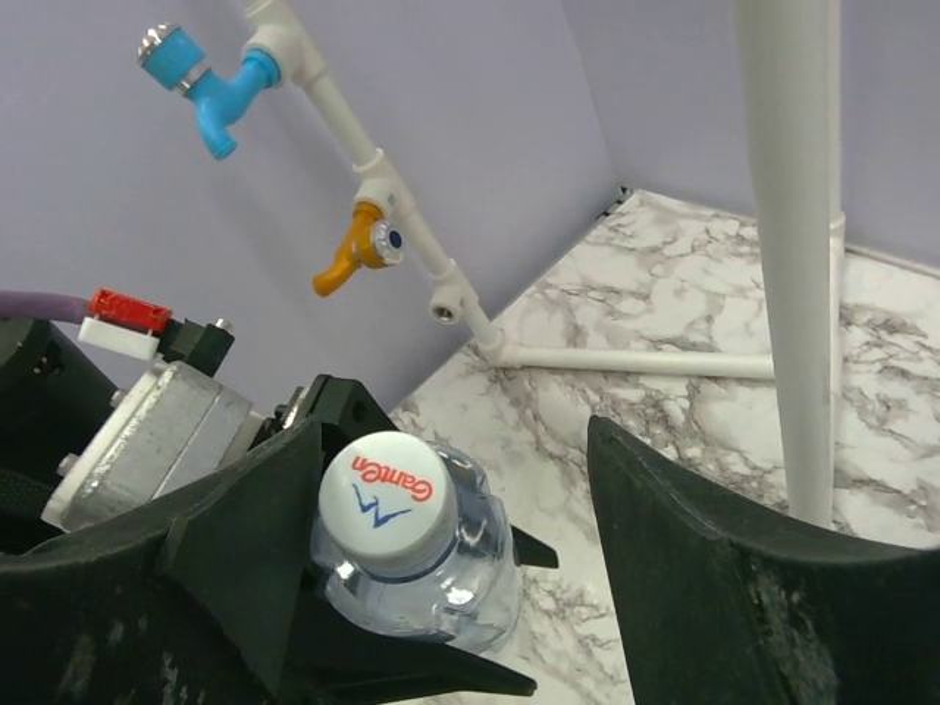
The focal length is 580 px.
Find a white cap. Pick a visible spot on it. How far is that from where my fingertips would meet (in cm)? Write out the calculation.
Where the fingertips would meet: at (451, 432), depth ~ 14.9 cm
White cap: at (387, 488), depth ~ 13.1 cm
Forward = object depth - fingertip depth = 13.1 - 14.9 = -1.8 cm
Right of the fingertips ~ -1.4 cm
Down from the fingertips ~ 1.1 cm
Total distance = sqrt(forward**2 + right**2 + down**2) = sqrt((-1.8)**2 + (-1.4)**2 + 1.1**2) = 2.5 cm
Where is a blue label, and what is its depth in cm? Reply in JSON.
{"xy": [379, 520], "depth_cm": 12.7}
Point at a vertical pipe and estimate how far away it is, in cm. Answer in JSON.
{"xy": [782, 35], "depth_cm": 16.5}
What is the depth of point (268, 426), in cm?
20.0
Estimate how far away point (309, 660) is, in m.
0.182
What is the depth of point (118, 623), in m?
0.066
